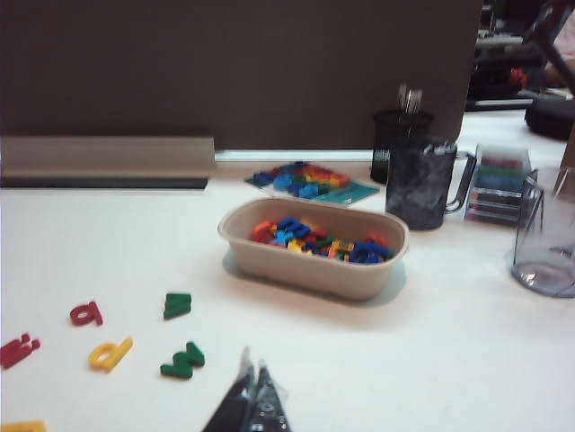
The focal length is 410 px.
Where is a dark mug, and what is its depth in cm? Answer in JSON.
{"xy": [422, 161], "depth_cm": 46.0}
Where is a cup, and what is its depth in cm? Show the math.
Pixel: (544, 256)
Edges: (543, 169), (543, 293)
Apparent span = 293 - 169 = 124 px
True span ≈ 12.0 cm
Depth = focal length × true span / apparent span = 410 × 12.0 / 124 = 39.7 cm
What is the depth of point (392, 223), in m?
0.417
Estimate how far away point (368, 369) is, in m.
0.308
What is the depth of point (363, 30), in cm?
62.8
